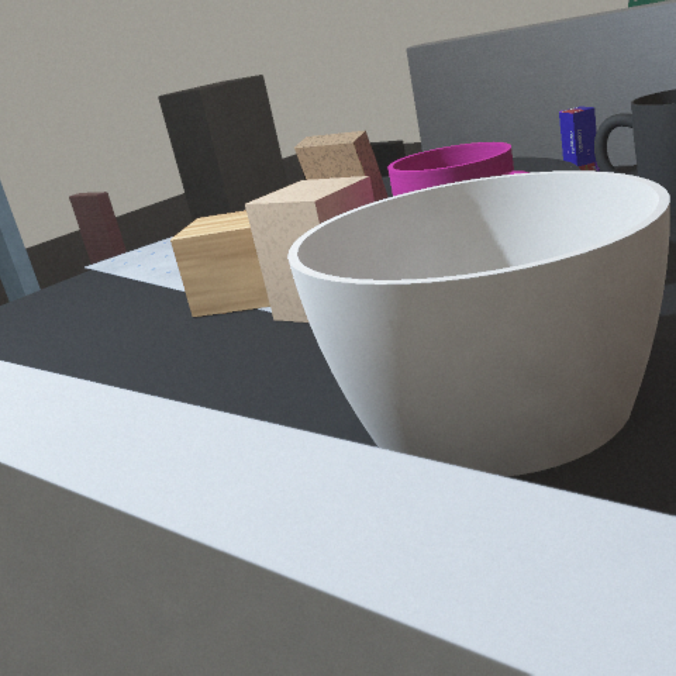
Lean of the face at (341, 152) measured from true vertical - 14 deg
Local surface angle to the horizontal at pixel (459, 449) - 73 deg
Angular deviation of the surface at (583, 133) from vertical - 0 deg
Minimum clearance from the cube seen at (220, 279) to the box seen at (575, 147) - 29.3cm
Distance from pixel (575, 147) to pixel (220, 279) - 35.4cm
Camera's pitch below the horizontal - 21 deg
